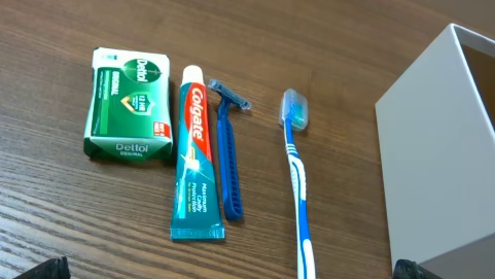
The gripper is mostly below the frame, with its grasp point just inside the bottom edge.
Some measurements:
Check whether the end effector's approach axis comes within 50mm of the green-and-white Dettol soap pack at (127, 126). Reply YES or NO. NO
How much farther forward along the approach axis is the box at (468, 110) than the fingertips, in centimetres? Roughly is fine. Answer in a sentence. Along the tool axis, the box at (468, 110) sits beyond the tool tip by 14cm.
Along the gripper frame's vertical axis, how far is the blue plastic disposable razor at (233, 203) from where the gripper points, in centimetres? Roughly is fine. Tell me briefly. Go 6cm down.
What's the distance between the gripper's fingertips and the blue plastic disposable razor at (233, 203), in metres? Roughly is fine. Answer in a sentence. From the fingertips, the distance to the blue plastic disposable razor at (233, 203) comes to 0.13m.
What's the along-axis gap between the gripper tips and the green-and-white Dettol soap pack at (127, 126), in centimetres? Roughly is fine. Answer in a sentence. Only counting the approach direction, the green-and-white Dettol soap pack at (127, 126) is forward of the fingertip plane by 13cm.
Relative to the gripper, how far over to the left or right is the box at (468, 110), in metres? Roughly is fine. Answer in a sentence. To line the gripper up with the box at (468, 110), it needs to move 0.15m right.
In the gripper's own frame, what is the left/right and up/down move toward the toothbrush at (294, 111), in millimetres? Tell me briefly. Shift 54mm right and 21mm down.
